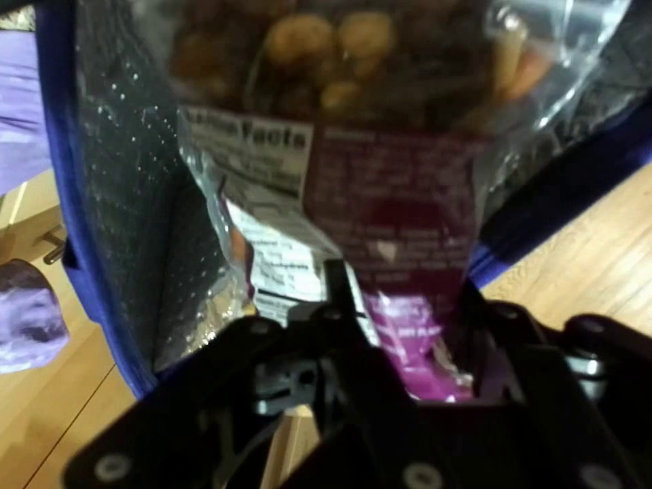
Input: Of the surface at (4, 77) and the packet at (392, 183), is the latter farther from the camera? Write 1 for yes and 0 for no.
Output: 0
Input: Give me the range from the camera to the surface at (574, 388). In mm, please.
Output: Around 95mm
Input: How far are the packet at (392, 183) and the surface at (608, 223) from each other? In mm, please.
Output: Around 1188mm
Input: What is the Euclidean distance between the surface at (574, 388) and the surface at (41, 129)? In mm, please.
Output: Around 340mm
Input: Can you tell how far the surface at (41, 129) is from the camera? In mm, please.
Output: Around 320mm
